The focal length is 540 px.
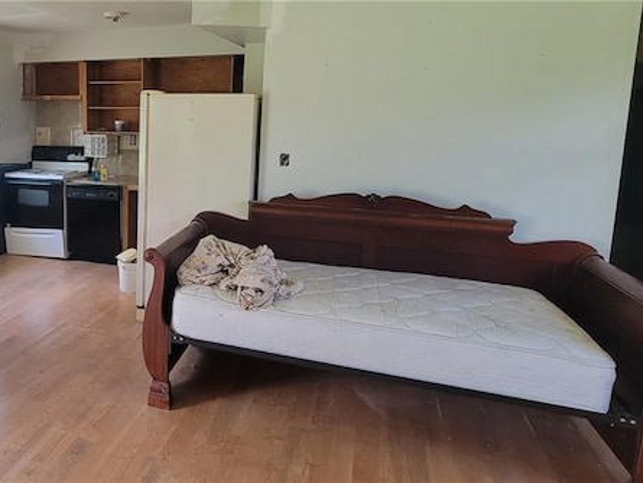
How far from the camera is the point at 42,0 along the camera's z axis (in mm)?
3778

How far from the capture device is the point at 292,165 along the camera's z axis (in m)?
3.35

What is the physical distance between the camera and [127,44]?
492 cm

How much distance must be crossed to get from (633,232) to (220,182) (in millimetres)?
3169

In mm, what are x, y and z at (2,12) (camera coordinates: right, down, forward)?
(-2453, -1759, 4168)

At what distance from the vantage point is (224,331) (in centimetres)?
247

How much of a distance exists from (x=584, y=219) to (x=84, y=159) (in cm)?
457

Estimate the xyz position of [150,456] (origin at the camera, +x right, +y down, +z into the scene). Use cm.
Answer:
(-69, 87, 219)

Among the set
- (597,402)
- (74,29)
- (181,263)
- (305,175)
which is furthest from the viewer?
(74,29)

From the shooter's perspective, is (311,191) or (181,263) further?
(311,191)

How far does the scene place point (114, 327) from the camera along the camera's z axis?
11.6 feet

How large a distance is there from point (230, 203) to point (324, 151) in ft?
2.21

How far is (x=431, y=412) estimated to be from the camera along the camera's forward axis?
2.67 meters

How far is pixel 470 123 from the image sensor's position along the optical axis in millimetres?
3087

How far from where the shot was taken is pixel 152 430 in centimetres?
238

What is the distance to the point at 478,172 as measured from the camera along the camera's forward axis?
3117 mm

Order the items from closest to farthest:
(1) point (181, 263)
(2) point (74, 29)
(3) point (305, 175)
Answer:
1. (1) point (181, 263)
2. (3) point (305, 175)
3. (2) point (74, 29)

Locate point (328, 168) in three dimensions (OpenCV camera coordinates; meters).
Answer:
(0.04, -0.44, 3.30)

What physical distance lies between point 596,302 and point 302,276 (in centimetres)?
142

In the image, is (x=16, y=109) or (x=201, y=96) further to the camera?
(x=16, y=109)

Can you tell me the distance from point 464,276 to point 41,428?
7.28 ft

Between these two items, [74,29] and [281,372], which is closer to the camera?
[281,372]

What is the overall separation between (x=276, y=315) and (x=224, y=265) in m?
0.43
